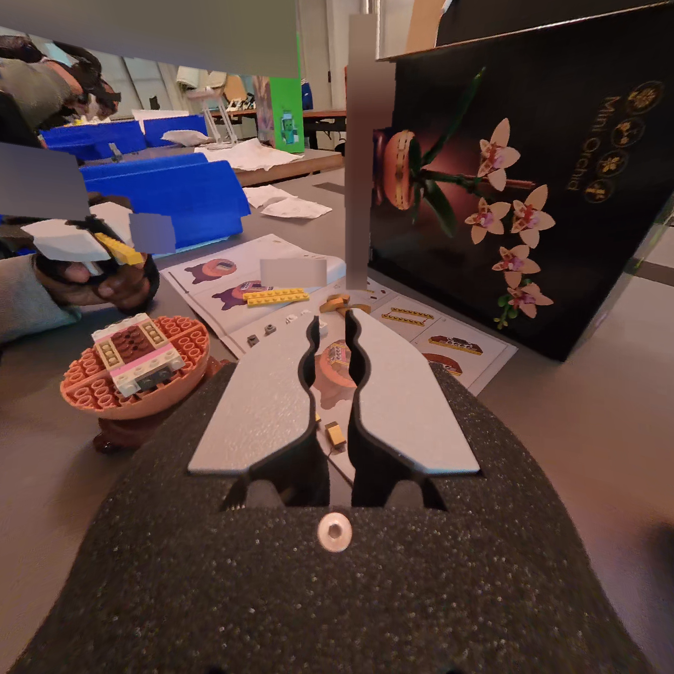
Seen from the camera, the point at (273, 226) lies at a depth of 498 mm.
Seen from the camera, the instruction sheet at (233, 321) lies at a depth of 278 mm.
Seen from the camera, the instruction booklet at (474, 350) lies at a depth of 236 mm.
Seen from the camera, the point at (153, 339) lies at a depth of 171 mm.
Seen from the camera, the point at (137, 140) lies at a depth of 1231 mm.
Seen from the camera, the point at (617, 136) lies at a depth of 145 mm.
